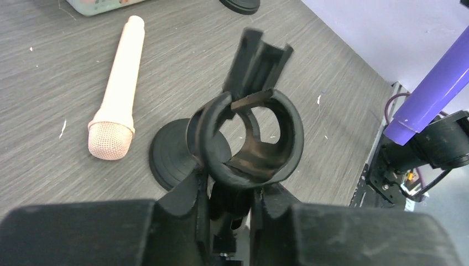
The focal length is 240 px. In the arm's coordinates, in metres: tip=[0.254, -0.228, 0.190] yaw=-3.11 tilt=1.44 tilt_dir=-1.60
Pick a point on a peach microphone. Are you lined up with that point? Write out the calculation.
Peach microphone: pixel (111, 130)
Going straight down, the gripper lands at: (230, 163)
Offset right in the image ≈ -0.091 m
Offset up in the image ≈ 0.077 m
Image right, in the arm's axes = (cos(yaw), sin(yaw)) = (cos(-3.11), sin(-3.11)) = (-1.000, -0.032)
Image up, in the arm's axes = (-sin(yaw), cos(yaw)) = (0.032, -1.000)
Move = offset right × image right + offset up × image up = -0.091 × (-1.000, -0.032) + 0.077 × (0.032, -1.000) = (0.093, -0.074) m
Goal = tip + move = (0.254, -0.228) + (0.093, -0.074) = (0.347, -0.302) m
Distance to move = √(0.093² + (-0.074)²) = 0.119 m
Lined up (within 0.02 m)? 0.119 ≥ 0.02, so no
